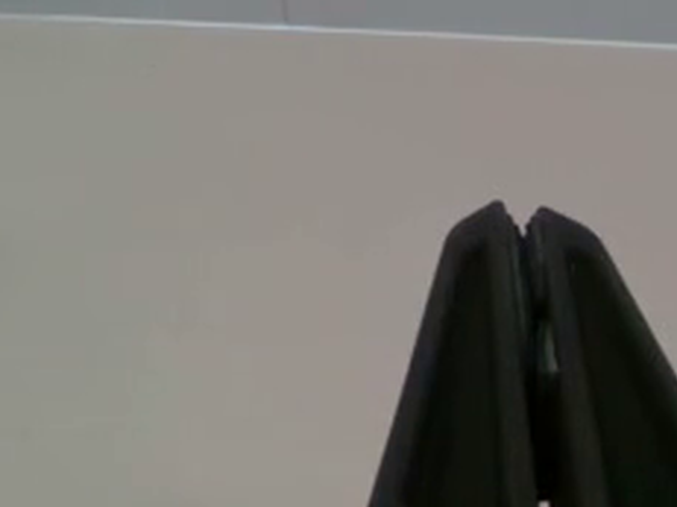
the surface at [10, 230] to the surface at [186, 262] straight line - 9.8 cm.
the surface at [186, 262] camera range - 46.6 cm.
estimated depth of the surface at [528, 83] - 56.8 cm.
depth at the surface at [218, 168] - 52.4 cm.
